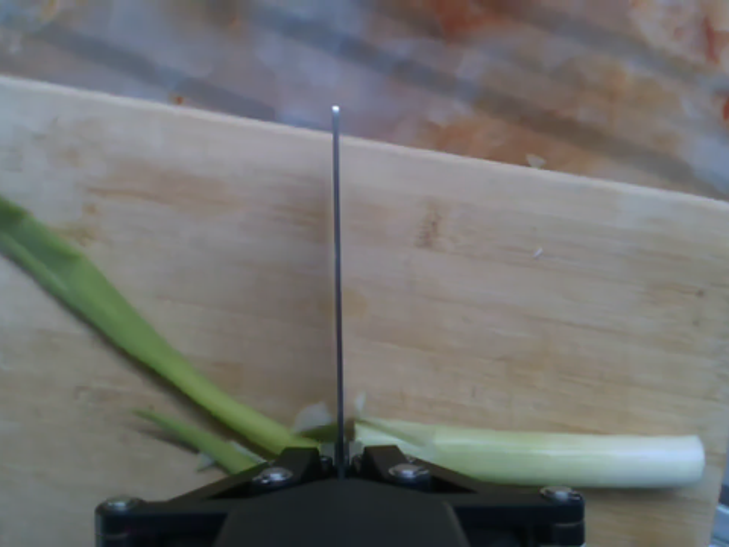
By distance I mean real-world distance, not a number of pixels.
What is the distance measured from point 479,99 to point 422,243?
0.221ft

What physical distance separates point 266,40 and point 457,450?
187 mm

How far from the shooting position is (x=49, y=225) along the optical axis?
0.281 metres

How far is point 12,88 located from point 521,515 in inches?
10.36

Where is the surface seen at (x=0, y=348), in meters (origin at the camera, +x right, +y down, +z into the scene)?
(-0.151, 0.031, 0.285)

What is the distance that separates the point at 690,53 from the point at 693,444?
6.20 inches

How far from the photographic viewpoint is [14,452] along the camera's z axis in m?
0.286

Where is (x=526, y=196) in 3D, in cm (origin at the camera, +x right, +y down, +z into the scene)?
(6.4, -3.1, 27.4)

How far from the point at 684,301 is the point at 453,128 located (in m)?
0.115

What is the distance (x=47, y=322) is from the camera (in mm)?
283

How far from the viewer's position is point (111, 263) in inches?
11.05

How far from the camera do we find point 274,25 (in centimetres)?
29.2

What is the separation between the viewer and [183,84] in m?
0.294

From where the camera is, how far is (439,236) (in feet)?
0.904

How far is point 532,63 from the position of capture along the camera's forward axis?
288 mm

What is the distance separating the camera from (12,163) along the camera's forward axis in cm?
28.1

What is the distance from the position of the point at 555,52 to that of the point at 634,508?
0.617 ft

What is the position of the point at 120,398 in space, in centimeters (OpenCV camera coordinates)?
(-10.1, 5.2, 28.3)
